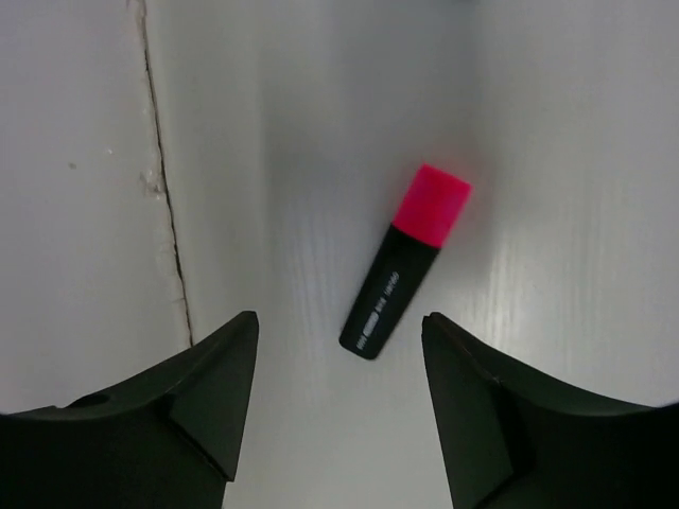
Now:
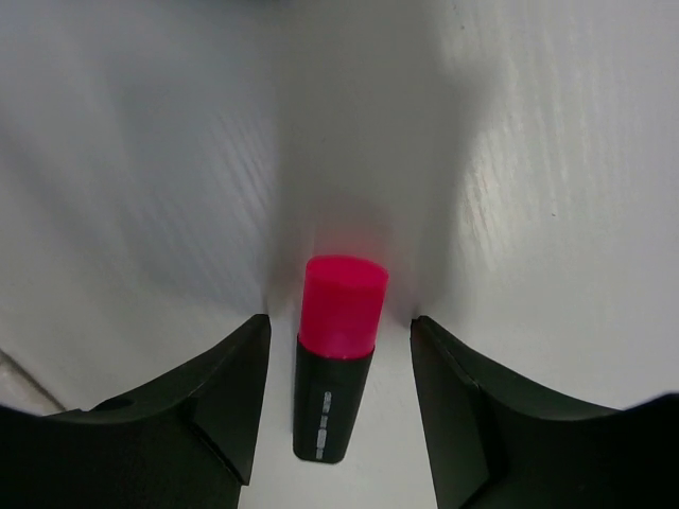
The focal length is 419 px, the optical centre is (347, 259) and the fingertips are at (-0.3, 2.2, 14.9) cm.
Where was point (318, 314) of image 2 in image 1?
[418, 201]
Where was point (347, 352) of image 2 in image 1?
[426, 238]
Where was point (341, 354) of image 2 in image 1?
[422, 238]
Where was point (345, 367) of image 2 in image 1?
[419, 254]
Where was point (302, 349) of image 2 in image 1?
[393, 230]
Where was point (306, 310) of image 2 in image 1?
[407, 199]
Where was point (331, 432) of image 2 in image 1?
[382, 319]
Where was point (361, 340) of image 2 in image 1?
[439, 232]
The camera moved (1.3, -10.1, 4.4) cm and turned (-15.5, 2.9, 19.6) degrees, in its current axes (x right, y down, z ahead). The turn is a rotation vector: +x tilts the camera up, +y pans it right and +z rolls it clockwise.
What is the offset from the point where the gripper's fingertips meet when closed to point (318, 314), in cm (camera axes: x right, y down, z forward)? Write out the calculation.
Match in image 1: (418, 201)
Lens distortion: small
Corrected for the turn = (418, 201) rotated by (15.5, -2.9, -19.6) degrees = (356, 62)
Parallax in y = 62 - 314 = -252 px
Pixels from centre = 62 - 259 = -197 px
Depth = (focal length * move down - pixels from centre * move ahead) / parallax = (419 * (-10.1) - (-197) * 4.4) / (-252) = (-4231.9 - (-866.8)) / (-252) = -3365.1 / (-252) = 13.4 cm
Right of the camera = (x - centre x) * depth / focal length = (318 - 347) * 13.4 / 419 = -0.9 cm
Down from the camera = (y - centre y) * depth / focal length = (314 - 259) * 13.4 / 419 = 1.8 cm
From the fingertips = (right, down, depth) - fingertips = (-0.9, 1.8, 13.4) - (-0.3, 2.2, 14.9) = (-0.6, -0.4, -1.5) cm
If I closed now, would that point be between the fingertips? maybe
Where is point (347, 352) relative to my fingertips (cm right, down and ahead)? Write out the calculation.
Match in image 1: (426, 238)
Lens distortion: small
Corrected for the turn = (426, 238) rotated by (15.5, -2.9, -19.6) degrees = (376, 99)
Parallax in y = 99 - 352 = -253 px
Pixels from centre = 99 - 259 = -160 px
Depth = (focal length * move down - pixels from centre * move ahead) / parallax = (419 * (-10.1) - (-160) * 4.4) / (-253) = (-4231.9 - (-704)) / (-253) = -3527.9 / (-253) = 13.9 cm
Right of the camera = (x - centre x) * depth / focal length = (347 - 347) * 13.9 / 419 = 0.0 cm
Down from the camera = (y - centre y) * depth / focal length = (352 - 259) * 13.9 / 419 = 3.1 cm
From the fingertips = (right, down, depth) - fingertips = (0.0, 3.1, 13.9) - (-0.3, 2.2, 14.9) = (0.3, 0.9, -1.0) cm
If I closed now, would that point be between the fingertips? yes
